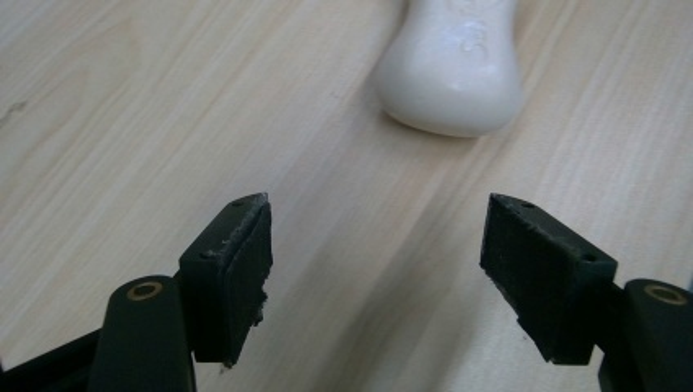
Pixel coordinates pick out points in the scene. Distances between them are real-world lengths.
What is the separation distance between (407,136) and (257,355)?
10.1 cm

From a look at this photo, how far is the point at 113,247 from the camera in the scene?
13.8 centimetres

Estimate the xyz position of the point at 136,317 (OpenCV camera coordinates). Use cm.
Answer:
(-3.5, 2.0, 5.9)

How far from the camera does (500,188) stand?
13.9cm

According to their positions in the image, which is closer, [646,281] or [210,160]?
[646,281]

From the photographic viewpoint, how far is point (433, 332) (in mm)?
126

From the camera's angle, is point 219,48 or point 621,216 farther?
point 219,48

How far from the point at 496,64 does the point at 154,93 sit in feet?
0.457

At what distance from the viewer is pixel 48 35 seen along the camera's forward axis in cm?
16.5

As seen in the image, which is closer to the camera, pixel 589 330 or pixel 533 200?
pixel 589 330

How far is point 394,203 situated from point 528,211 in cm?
5.9

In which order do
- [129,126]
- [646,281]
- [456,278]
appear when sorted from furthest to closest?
[129,126] > [456,278] > [646,281]

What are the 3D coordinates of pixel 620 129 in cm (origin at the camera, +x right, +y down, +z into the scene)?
(11.1, -2.7, 14.3)

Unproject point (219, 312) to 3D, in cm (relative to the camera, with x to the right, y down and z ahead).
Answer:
(-2.4, 2.2, 6.8)

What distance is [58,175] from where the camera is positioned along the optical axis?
5.77 inches

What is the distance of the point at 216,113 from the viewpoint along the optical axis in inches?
5.96

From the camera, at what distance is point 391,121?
148mm

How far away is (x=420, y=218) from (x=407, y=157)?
0.083ft

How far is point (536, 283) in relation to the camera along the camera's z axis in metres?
0.076

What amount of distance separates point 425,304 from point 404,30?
0.100 m

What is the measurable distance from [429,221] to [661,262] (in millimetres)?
85

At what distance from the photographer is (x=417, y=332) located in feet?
0.413

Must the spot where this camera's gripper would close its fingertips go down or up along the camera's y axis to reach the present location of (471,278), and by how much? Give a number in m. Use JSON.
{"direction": "down", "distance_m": 0.023}

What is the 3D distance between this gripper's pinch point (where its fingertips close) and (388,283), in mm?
31

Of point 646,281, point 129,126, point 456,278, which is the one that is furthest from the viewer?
point 129,126

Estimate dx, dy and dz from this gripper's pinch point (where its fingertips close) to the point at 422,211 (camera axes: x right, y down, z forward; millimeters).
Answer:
(20, -2, 24)

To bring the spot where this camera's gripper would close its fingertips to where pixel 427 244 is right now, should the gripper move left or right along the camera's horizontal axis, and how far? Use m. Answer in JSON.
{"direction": "right", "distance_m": 0.021}
